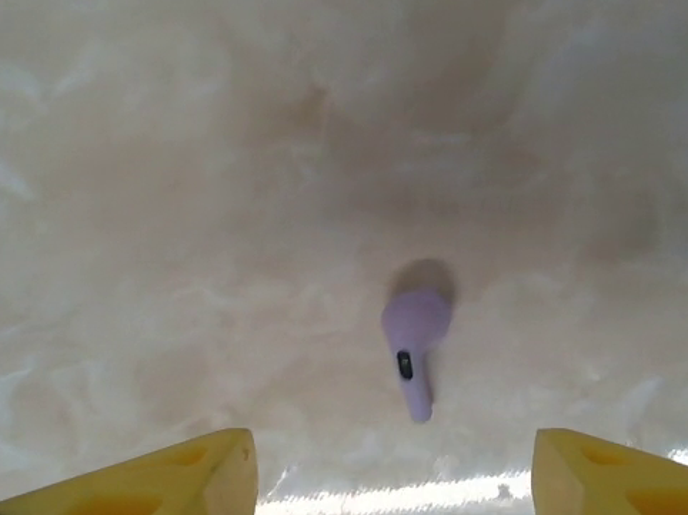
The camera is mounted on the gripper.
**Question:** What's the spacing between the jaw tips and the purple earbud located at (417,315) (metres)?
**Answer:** 0.042 m

